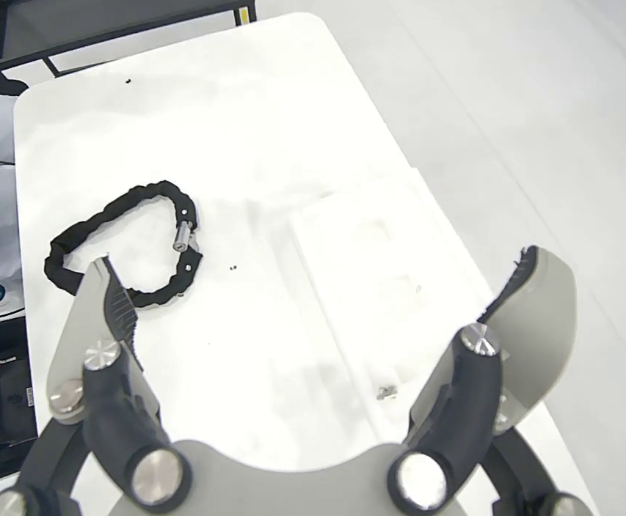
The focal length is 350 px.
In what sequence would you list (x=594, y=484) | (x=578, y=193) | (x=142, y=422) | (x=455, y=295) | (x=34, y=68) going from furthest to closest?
(x=34, y=68) > (x=578, y=193) > (x=594, y=484) > (x=455, y=295) > (x=142, y=422)

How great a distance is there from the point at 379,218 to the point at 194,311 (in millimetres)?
281

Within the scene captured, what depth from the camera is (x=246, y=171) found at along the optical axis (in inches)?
21.36

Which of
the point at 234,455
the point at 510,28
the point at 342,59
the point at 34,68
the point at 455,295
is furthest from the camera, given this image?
the point at 510,28

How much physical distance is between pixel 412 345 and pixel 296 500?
1.306ft

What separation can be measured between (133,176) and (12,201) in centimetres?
31.1

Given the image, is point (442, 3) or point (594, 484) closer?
point (594, 484)

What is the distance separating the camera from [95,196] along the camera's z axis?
1.710ft

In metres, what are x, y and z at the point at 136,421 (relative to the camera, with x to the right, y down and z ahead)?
(-0.037, 0.034, 0.073)

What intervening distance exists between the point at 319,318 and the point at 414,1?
1.774 meters

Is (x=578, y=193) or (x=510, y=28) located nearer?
(x=578, y=193)

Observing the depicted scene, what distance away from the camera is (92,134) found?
55.7 centimetres

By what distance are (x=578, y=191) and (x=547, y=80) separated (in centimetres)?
54.2

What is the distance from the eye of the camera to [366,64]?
1436 millimetres

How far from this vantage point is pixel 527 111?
1.360 metres

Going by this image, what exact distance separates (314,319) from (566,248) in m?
1.104

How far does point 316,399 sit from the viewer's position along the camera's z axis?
1.439 ft

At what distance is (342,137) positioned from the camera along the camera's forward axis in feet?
1.866

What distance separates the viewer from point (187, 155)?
1.801 ft

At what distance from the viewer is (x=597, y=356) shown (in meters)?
1.045

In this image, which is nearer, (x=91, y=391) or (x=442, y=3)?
(x=91, y=391)

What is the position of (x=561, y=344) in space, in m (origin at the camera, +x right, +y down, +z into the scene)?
(0.058, 0.021, 0.083)

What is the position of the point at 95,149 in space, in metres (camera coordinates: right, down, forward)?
(-0.361, -0.176, 0.549)
